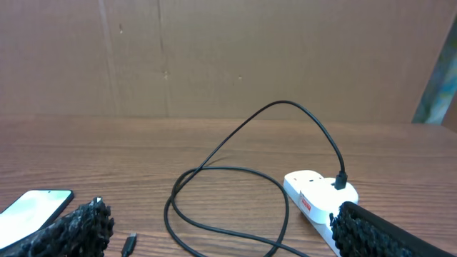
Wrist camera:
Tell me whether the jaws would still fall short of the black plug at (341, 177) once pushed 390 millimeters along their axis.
no

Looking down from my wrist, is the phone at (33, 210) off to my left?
yes

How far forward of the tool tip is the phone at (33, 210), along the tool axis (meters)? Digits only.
0.170

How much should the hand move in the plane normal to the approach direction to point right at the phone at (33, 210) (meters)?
0.270 left / 0.168 down

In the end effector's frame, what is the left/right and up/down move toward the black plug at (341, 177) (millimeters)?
142 right / 104 down

